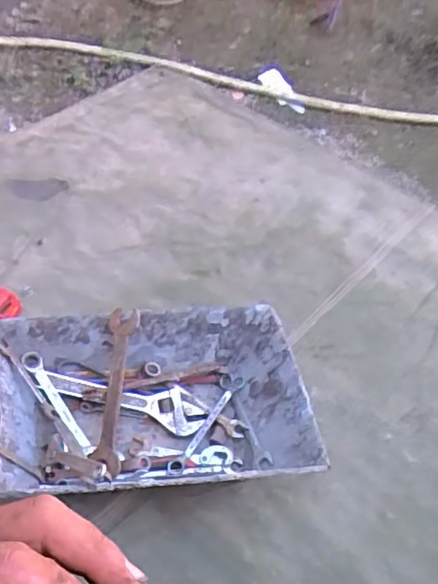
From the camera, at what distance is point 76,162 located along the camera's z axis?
4.713 feet

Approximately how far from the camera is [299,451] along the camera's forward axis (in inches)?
32.94

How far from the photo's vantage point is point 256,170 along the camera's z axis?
1.424 meters

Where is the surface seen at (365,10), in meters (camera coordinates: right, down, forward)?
(0.368, -0.732, 1.964)

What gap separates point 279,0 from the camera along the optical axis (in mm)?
2011

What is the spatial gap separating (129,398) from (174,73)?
41.84 inches

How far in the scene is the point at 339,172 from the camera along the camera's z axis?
146.6cm

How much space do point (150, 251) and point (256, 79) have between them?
0.667 metres

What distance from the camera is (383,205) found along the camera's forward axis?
1394 mm

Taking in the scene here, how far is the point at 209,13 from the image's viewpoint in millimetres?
1999

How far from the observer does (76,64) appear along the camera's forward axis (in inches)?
73.11

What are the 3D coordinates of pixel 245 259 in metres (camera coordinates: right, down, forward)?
(0.041, -0.047, 1.245)

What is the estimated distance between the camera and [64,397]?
891 millimetres

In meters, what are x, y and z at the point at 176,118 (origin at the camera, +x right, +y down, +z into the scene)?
(-0.124, -0.393, 1.548)

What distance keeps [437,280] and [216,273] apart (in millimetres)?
436

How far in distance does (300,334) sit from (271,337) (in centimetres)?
15.5
